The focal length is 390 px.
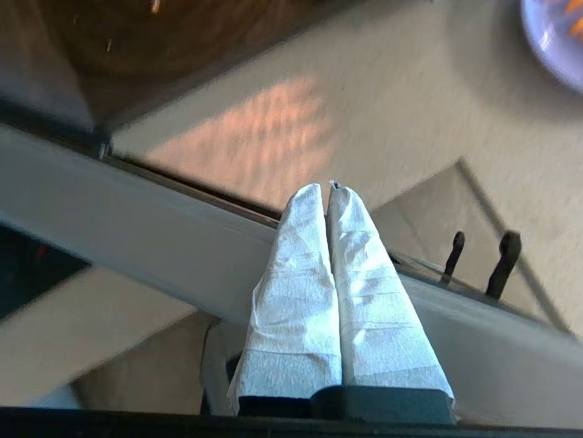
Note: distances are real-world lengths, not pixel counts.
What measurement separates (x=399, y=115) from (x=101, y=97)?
0.310 meters

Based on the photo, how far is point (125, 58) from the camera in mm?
402

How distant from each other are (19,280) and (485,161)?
0.515 meters

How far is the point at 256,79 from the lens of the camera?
0.384 m

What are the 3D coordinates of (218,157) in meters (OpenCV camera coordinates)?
(-0.074, -0.063, 0.395)

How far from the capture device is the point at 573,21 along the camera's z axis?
0.369 meters

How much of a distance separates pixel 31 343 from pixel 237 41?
407mm

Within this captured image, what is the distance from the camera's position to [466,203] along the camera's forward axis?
0.379 metres

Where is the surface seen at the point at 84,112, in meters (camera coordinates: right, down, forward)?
(-0.223, -0.114, 0.413)

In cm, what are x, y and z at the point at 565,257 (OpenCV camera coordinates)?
(25.4, 3.6, 36.3)

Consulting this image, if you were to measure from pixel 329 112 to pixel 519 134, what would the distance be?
18.2 centimetres

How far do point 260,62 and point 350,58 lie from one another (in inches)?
3.46

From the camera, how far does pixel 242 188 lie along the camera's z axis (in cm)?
39.2

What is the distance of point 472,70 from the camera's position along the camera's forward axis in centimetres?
37.1

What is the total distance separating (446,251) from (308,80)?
215 mm

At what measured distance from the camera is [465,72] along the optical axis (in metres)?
0.370

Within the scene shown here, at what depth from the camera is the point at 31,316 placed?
0.438m

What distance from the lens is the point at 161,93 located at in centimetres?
40.1
